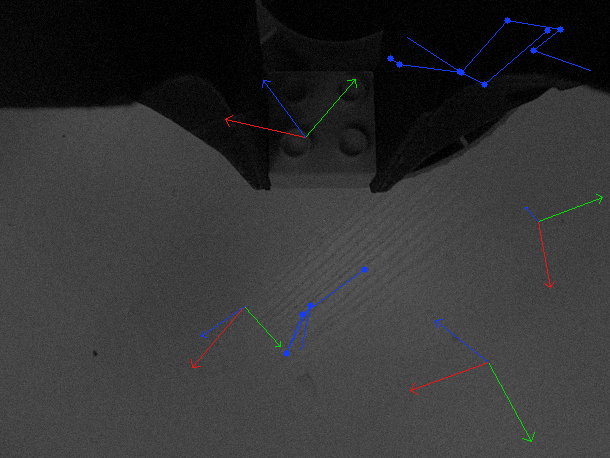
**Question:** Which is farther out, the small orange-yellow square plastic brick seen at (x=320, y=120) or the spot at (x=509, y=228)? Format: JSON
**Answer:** {"estimate": "spot at (x=509, y=228)"}

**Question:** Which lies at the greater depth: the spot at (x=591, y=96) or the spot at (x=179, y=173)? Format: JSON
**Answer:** {"estimate": "spot at (x=179, y=173)"}

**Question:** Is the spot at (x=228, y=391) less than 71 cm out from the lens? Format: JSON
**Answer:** {"estimate": true}

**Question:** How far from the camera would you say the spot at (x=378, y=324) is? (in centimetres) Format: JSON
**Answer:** {"estimate_cm": 26.5}

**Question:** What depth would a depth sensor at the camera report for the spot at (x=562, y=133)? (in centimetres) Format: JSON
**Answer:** {"estimate_cm": 23.3}

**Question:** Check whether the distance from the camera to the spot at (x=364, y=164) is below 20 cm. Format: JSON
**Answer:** {"estimate": true}

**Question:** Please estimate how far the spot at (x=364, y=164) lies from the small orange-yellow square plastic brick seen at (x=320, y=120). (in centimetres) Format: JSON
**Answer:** {"estimate_cm": 1.8}

